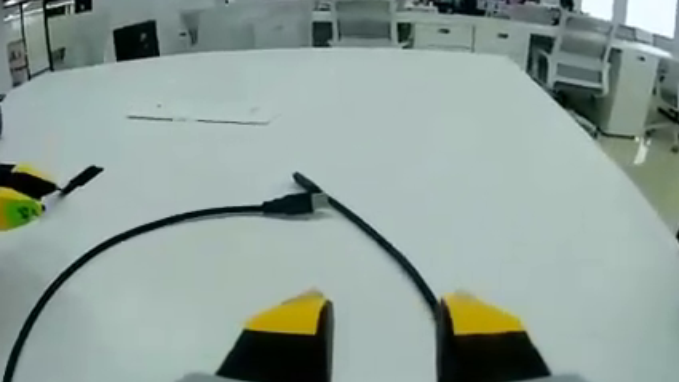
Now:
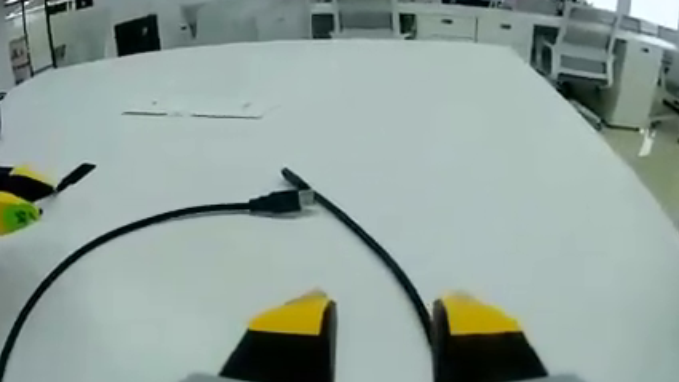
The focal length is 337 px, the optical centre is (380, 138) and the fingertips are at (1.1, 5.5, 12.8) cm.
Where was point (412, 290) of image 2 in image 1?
[428, 291]
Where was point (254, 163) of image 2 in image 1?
[263, 167]
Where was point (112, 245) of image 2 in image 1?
[124, 246]
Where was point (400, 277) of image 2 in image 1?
[416, 279]
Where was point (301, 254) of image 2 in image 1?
[309, 256]
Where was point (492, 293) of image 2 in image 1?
[492, 294]
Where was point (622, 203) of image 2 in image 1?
[618, 206]
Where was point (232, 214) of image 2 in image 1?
[245, 216]
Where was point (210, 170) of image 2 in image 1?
[219, 173]
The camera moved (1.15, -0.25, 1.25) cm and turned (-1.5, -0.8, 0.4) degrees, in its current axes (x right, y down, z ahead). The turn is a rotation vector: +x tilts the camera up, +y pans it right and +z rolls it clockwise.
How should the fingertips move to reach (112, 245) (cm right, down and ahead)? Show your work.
In image 1: (124, 246)
Lens distortion: too large to triangulate
Estimated depth ≈ 20.2 cm
Right of the camera ≈ -22.1 cm
Down from the camera ≈ 8.8 cm
Offset = (right, down, depth) - fingertips = (-22.1, 8.8, 20.2) - (1.1, 5.5, 12.8) = (-23.2, 3.3, 7.4) cm
Is that point where the fingertips would close? no
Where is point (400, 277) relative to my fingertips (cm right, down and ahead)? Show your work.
In image 1: (416, 279)
Lens distortion: too large to triangulate
Estimated depth ≈ 19.5 cm
Right of the camera ≈ 1.2 cm
Down from the camera ≈ 8.6 cm
Offset = (right, down, depth) - fingertips = (1.2, 8.6, 19.5) - (1.1, 5.5, 12.8) = (0.1, 3.1, 6.7) cm
Is that point where the fingertips would close? no
